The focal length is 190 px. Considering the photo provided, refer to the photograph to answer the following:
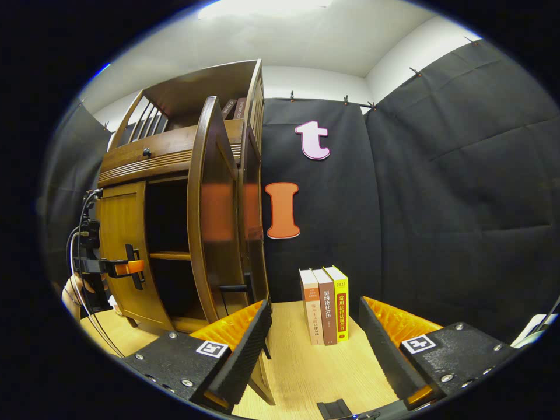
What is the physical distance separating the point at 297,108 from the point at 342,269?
3.995 ft

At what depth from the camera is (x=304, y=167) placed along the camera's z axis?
1046mm

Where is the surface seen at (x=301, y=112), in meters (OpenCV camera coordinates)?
(0.120, -0.754, 1.107)

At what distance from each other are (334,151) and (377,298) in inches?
43.02

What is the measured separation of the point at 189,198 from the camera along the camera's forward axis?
14.2 cm

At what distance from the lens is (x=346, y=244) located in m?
0.992

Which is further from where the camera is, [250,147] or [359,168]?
[359,168]

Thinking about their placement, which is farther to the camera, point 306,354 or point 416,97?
point 416,97

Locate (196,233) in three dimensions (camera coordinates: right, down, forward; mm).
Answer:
(-70, 21, 143)

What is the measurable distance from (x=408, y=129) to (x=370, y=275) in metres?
1.002

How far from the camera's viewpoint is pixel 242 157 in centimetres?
45.1

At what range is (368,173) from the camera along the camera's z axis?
1.038m

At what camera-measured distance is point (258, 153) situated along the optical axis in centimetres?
78.3

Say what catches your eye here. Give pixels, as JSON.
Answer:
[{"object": "table", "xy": [310, 373]}]

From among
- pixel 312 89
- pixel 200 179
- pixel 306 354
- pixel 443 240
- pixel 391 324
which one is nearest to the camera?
pixel 391 324

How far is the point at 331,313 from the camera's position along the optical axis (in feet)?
1.509

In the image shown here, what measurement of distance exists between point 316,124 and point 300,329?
4.196 feet

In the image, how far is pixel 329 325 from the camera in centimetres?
46.1
